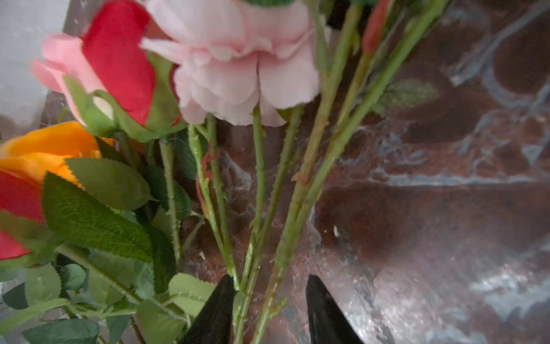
In distance from the camera, the pink bloom at x=241, y=49 compared with the green stem at x=260, y=189 is closer.
The pink bloom at x=241, y=49 is the target; the vertical direction the green stem at x=260, y=189 needs to travel in the image is up.
